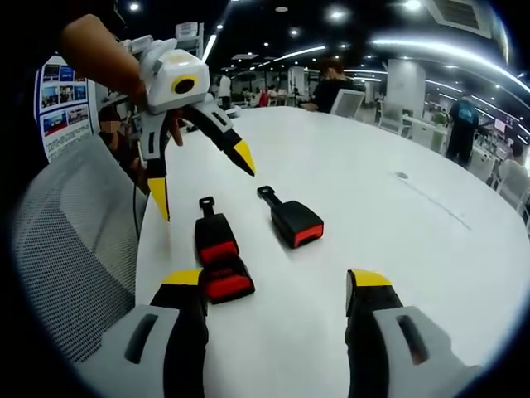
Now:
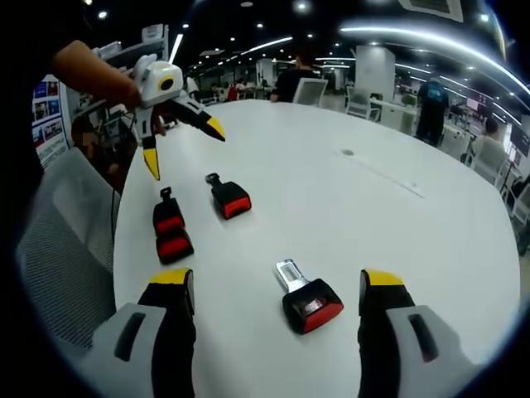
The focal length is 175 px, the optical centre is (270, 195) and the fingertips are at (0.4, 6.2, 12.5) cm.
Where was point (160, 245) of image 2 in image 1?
[208, 281]
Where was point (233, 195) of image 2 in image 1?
[304, 220]
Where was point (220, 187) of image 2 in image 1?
[282, 208]
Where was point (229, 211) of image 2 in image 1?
[299, 239]
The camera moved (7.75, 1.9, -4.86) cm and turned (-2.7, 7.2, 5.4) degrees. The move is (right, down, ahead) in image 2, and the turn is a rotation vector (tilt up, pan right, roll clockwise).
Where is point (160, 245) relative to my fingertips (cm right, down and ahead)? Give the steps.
Same point in image 1: (208, 281)
Lens distortion: large, but it mostly cancels out here
Corrected for the turn = (208, 281) rotated by (2.7, -7.2, -5.4) degrees = (192, 282)
Parallax in y = 282 - 245 = 37 px
Pixels from centre = 282 - 195 = 87 px
Depth = (focal length * move down - pixels from centre * move ahead) / parallax = (175 * 1.9 - 87 * (-4.86)) / 37 = (332.5 - (-422.82)) / 37 = 755.32 / 37 = 20.4 cm
Right of the camera ~ -15.5 cm
Down from the camera ~ 7.1 cm
Offset = (right, down, depth) - fingertips = (-15.5, 7.1, 20.4) - (0.4, 6.2, 12.5) = (-15.9, 0.9, 7.9) cm
Between the fingers? no
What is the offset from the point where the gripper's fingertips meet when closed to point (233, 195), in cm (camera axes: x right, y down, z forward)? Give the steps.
Same point in image 1: (304, 220)
Lens distortion: small
Corrected for the turn = (304, 220) rotated by (2.7, -7.2, -5.4) degrees = (283, 209)
Parallax in x = 283 - 233 = 50 px
Pixels from centre = 283 - 270 = 13 px
Depth = (focal length * move right - pixels from centre * move ahead) / parallax = (175 * 7.75 - 13 * (-4.86)) / 50 = (1356.25 - (-63.18)) / 50 = 1419.43 / 50 = 28.4 cm
Right of the camera = (x - centre x) * depth / focal length = (233 - 270) * 28.4 / 175 = -6.0 cm
Down from the camera = (y - centre y) * depth / focal length = (195 - 195) * 28.4 / 175 = 0.0 cm
Offset = (right, down, depth) - fingertips = (-6.0, 0.0, 28.4) - (0.4, 6.2, 12.5) = (-6.4, -6.2, 15.9) cm
Between the fingers? no
